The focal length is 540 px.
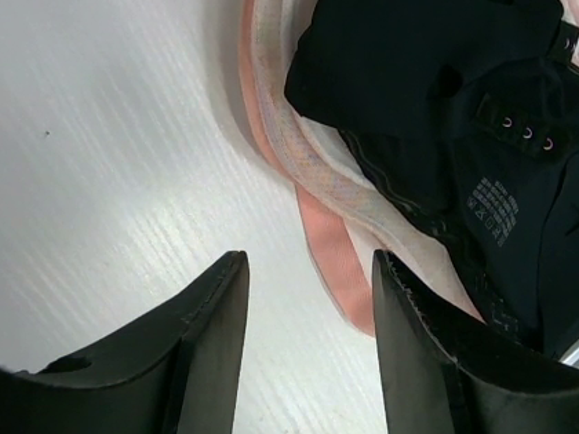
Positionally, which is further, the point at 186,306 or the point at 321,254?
the point at 321,254

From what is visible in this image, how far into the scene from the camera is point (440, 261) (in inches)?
11.87

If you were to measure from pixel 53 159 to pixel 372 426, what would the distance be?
232 mm

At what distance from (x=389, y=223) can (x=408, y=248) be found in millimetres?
20

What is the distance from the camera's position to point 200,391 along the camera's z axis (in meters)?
0.094

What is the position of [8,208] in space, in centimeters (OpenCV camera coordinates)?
(-10.8, -0.3, 20.9)

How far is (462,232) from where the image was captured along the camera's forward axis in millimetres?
263

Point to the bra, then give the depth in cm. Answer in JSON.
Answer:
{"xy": [477, 101], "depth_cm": 25.4}

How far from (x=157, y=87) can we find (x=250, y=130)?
45 millimetres

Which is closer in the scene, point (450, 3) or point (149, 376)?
point (149, 376)

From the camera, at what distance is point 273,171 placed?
0.254m

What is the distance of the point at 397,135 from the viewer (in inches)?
9.43

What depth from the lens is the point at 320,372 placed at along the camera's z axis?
0.296 meters

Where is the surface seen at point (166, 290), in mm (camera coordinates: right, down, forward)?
(-56, 33, 245)

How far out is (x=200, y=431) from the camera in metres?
0.094

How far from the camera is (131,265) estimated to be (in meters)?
0.236

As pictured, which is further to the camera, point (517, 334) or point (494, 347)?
point (517, 334)

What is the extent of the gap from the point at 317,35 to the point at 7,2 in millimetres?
114
